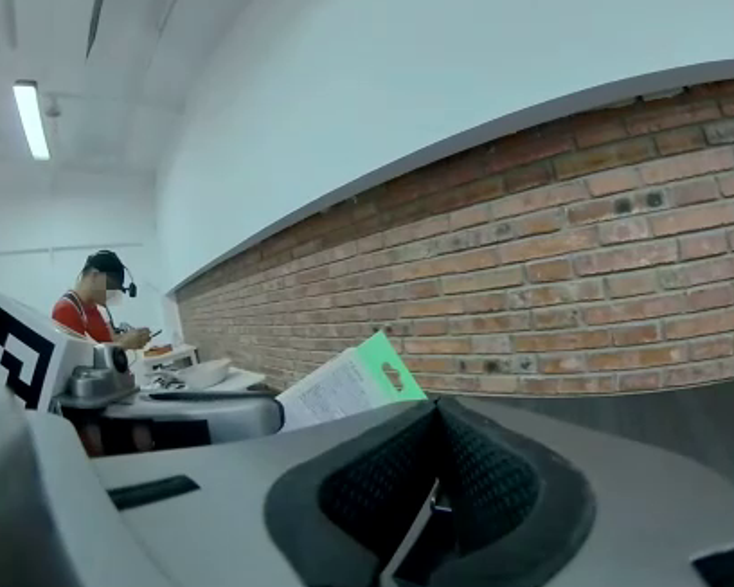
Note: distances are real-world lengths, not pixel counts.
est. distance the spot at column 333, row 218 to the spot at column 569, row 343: 881 millimeters
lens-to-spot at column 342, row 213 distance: 983 millimeters
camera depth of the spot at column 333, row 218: 1023 millimeters
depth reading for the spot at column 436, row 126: 535 millimeters
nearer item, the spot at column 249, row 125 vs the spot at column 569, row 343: The spot at column 569, row 343
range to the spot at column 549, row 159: 481 millimeters
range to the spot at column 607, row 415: 417 millimeters
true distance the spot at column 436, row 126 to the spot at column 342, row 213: 515 millimeters
